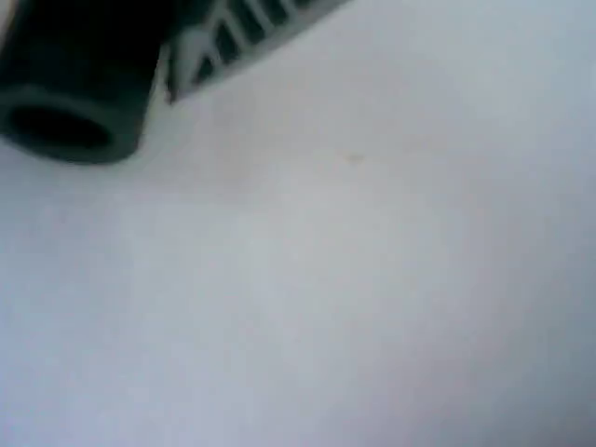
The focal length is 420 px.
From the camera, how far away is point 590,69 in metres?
0.12

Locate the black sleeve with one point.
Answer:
[79, 88]
